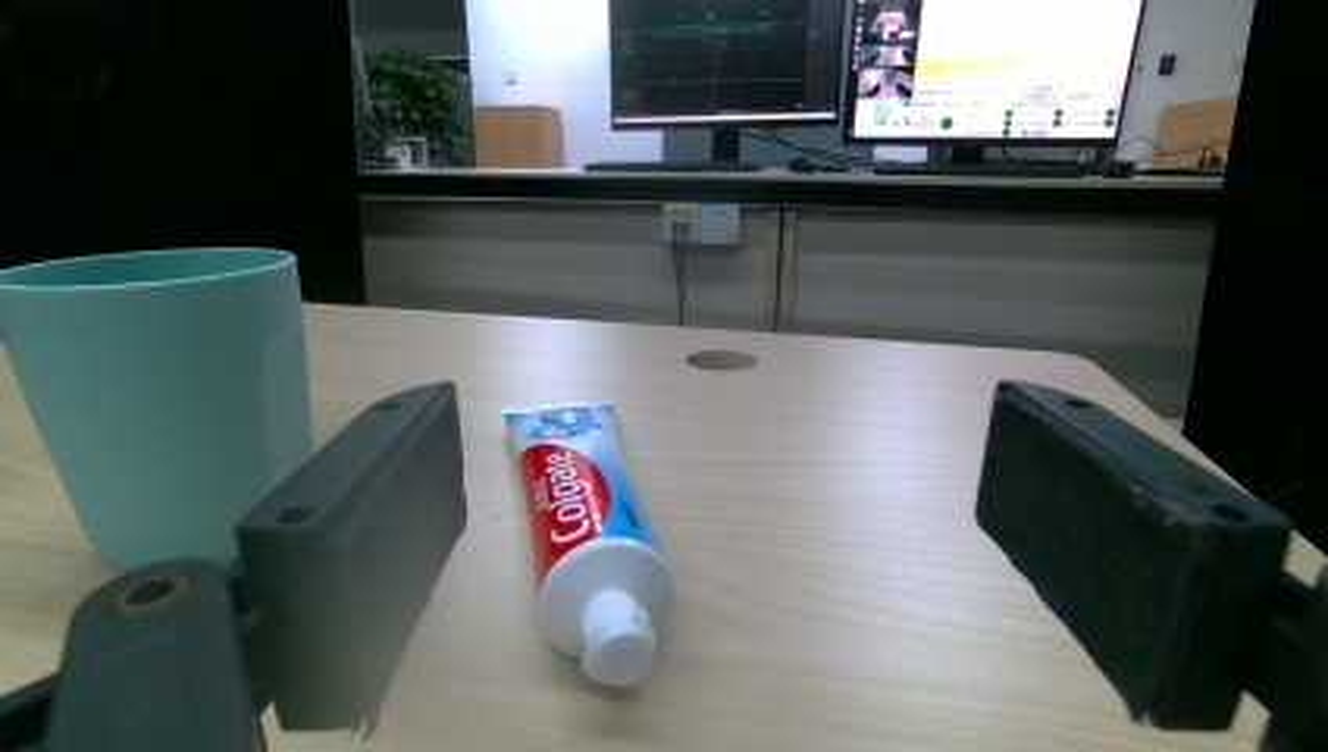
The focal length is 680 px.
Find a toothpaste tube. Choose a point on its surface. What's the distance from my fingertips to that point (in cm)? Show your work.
Where the fingertips would meet: at (716, 414), depth: about 11.2 cm
Toothpaste tube: at (602, 568), depth: about 18.1 cm
Forward = object depth - fingertip depth = 18.1 - 11.2 = 6.9 cm
Right of the fingertips: about -2.5 cm
Down from the fingertips: about 4.5 cm
Total distance = sqrt(forward^2 + right^2 + down^2) = sqrt(6.9^2 + (-2.5)^2 + 4.5^2) = 8.6 cm
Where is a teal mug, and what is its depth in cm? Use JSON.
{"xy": [148, 336], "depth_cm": 20.0}
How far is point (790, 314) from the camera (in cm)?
154.3
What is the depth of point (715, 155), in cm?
191.1
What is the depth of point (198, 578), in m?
0.06
